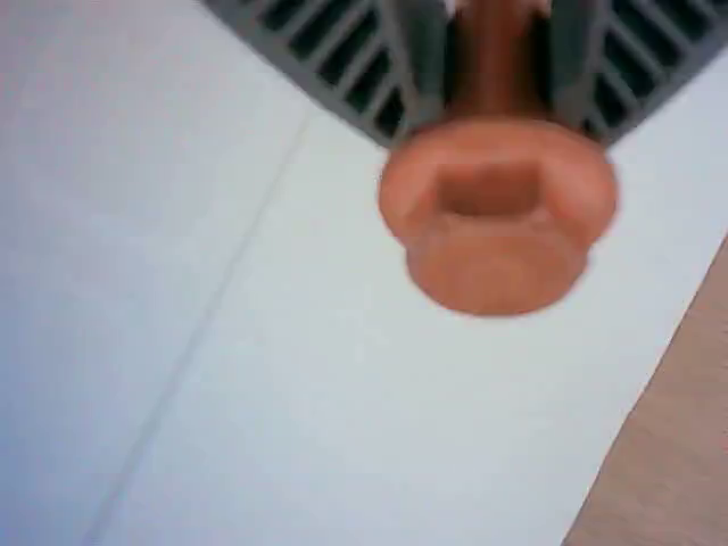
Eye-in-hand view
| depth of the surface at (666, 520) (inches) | 9.3 |
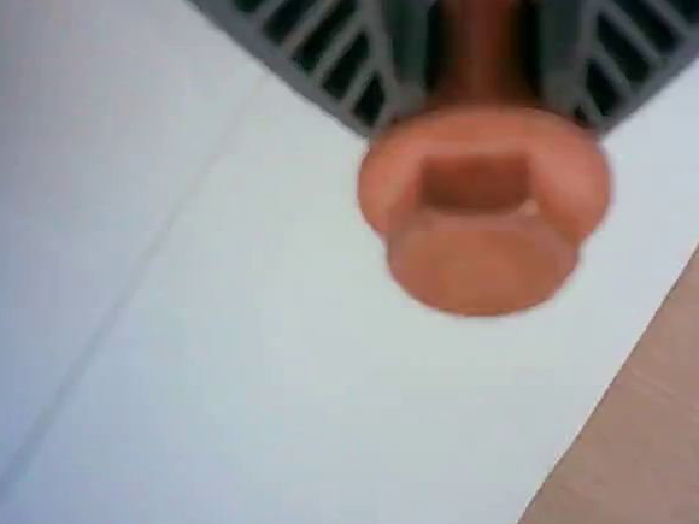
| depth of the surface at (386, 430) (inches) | 10.0 |
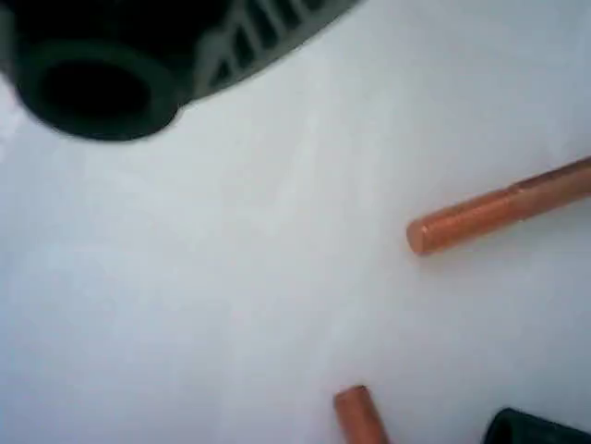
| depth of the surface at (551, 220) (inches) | 8.7 |
